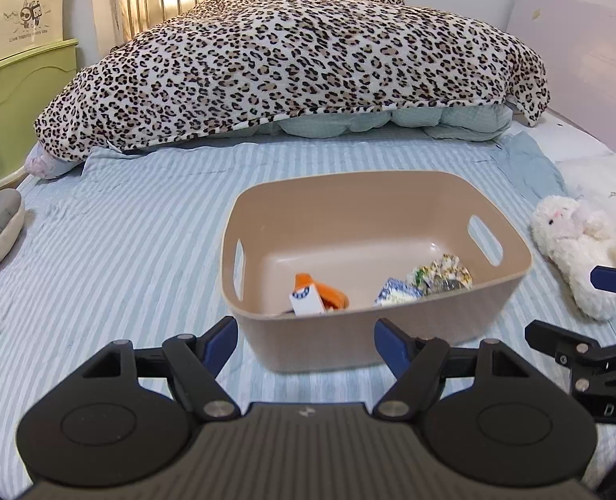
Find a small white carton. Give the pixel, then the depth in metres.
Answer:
(304,302), 0.309 metres

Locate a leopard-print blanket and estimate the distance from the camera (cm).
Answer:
(299, 63), 57.9 cm

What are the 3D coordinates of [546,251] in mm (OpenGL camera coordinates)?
(390, -2, -372)

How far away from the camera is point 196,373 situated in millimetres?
74

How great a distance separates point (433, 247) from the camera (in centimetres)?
41.8

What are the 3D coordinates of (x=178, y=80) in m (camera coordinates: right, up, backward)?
(-0.321, 0.422, -0.598)

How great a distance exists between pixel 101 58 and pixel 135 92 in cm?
83.5

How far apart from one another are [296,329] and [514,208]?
0.532 meters

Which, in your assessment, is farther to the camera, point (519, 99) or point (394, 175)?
point (519, 99)

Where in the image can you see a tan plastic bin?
(386, 213)

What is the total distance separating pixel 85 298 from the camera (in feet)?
1.125

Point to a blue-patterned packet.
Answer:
(398, 291)

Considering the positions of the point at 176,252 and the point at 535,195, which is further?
the point at 535,195

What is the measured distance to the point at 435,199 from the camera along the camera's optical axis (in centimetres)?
38.6

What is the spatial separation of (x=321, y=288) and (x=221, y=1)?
59.85 inches

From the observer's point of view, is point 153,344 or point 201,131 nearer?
point 153,344

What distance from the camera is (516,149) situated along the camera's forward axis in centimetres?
63.9

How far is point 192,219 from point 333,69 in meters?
0.454

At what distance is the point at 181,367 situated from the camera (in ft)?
0.252

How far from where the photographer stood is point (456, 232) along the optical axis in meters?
0.382

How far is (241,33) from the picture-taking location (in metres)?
0.556
